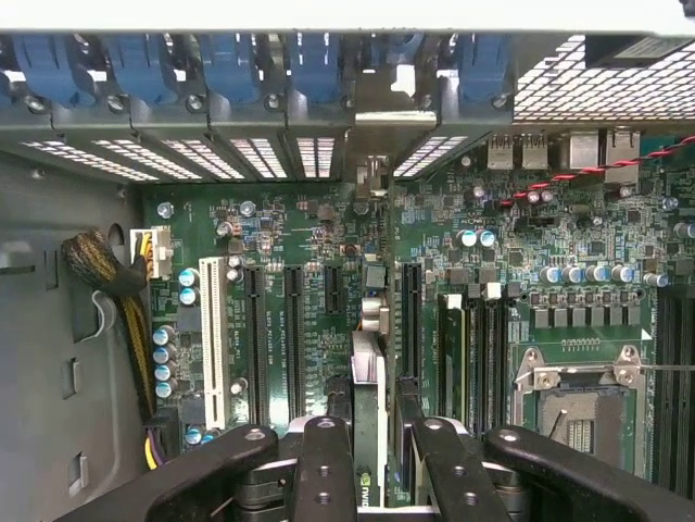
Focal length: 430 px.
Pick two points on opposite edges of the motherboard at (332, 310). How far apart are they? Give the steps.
Actual size ≈ 27.6 cm
Endpoints: (151, 307), (657, 318)
Apparent size = √((657 − 151)² + (318 − 307)²) = 506 px
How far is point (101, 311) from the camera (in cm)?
17.1
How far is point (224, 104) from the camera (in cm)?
11.2
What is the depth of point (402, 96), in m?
0.115
